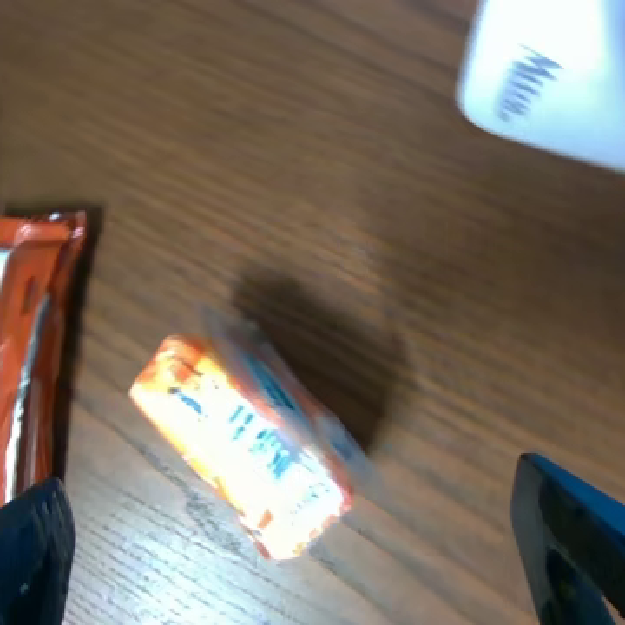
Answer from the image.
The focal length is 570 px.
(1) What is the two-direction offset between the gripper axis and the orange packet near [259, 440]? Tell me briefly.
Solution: It's 0.5 centimeters to the left and 2.8 centimeters down.
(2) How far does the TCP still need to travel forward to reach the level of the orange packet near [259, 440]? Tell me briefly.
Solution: 5.8 centimeters along the approach axis.
